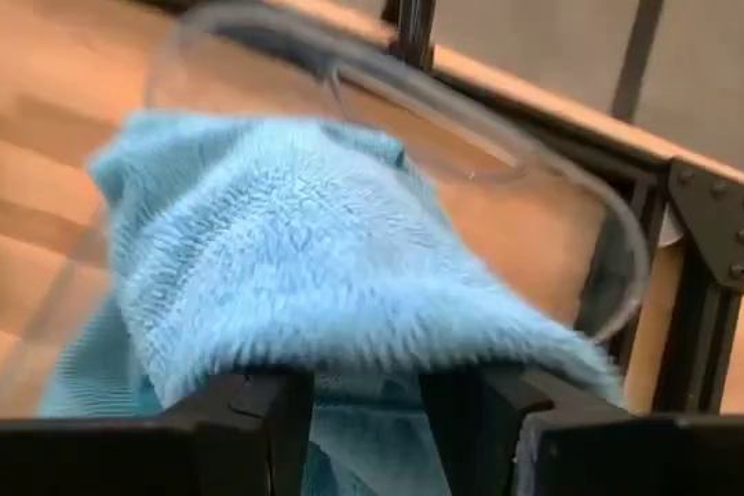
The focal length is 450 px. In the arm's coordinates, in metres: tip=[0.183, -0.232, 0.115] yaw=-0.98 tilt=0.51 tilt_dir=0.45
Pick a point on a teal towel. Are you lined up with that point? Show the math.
Teal towel: pixel (320, 262)
Spot straight below the gripper: (369, 326)
Error right in the image ≈ -0.014 m
Error up in the image ≈ 0.014 m
Image right, in the arm's axes = (cos(yaw), sin(yaw)) = (cos(-0.98), sin(-0.98)) = (0.557, -0.830)
Image up, in the arm's axes = (-sin(yaw), cos(yaw)) = (0.830, 0.557)
Move = error right * image right + error up * image up = -0.014 * (0.557, -0.830) + 0.014 * (0.830, 0.557) = (0.004, 0.019) m
New position = tip + move = (0.183, -0.232) + (0.004, 0.019) = (0.187, -0.213) m
Distance to move = sqrt(0.004^2 + 0.019^2) = 0.019 m
Lined up (within 0.02 m)? 0.019 < 0.02, so yes
